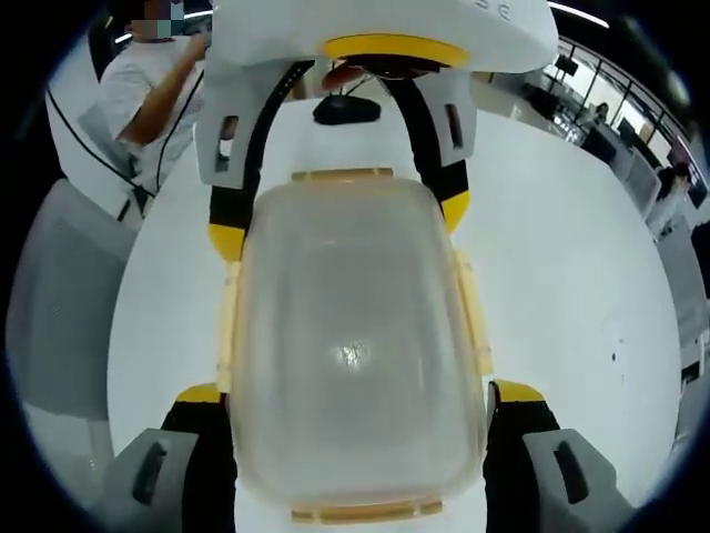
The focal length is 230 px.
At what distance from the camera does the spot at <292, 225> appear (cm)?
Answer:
around 12.3 centimeters
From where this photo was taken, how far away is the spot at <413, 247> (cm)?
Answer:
around 12.3 centimeters
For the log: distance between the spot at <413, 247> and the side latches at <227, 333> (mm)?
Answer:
around 103 millimeters
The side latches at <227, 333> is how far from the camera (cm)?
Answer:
around 9.3 centimeters
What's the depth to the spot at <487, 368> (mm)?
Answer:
around 91 millimeters
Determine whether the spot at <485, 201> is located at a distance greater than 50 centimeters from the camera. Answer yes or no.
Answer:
no
